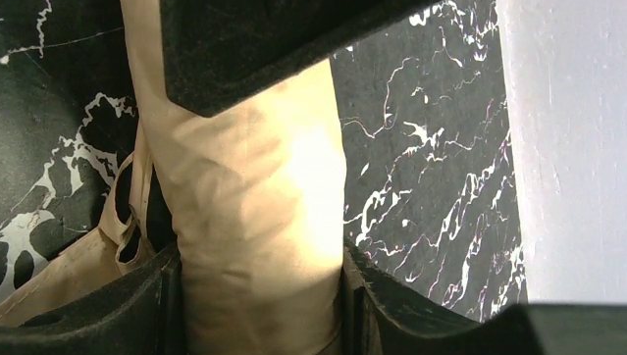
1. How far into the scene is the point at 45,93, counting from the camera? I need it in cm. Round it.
11 centimetres
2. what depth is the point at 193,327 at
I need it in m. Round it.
0.11 metres
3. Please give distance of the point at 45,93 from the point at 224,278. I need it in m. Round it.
0.07 metres
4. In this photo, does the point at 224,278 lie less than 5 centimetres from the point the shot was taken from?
no
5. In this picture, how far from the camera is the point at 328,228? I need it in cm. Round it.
11 centimetres
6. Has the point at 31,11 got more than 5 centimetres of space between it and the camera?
yes
